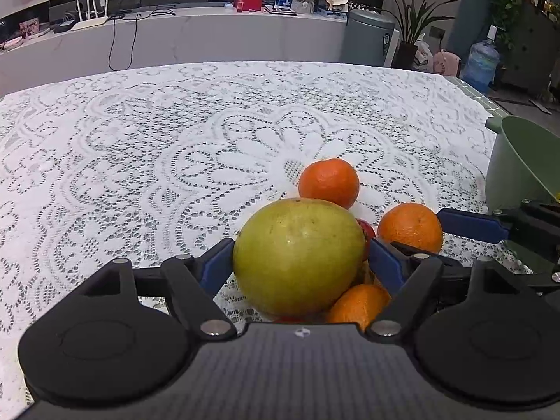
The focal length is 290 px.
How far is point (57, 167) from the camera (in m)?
0.209
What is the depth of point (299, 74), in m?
0.436
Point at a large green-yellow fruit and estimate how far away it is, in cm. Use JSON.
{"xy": [299, 250], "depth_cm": 12.2}
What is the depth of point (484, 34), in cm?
207.5
